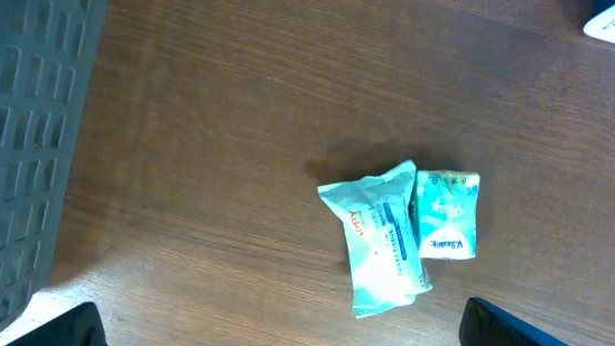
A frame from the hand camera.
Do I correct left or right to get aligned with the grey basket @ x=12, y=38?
Left.
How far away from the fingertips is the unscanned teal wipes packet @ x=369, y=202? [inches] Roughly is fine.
Approximately 9 in.
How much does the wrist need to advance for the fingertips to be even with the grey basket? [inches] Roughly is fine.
Approximately 7 in.
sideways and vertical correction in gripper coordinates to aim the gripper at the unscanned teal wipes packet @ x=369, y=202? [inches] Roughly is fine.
3 in to the right, then 3 in down.
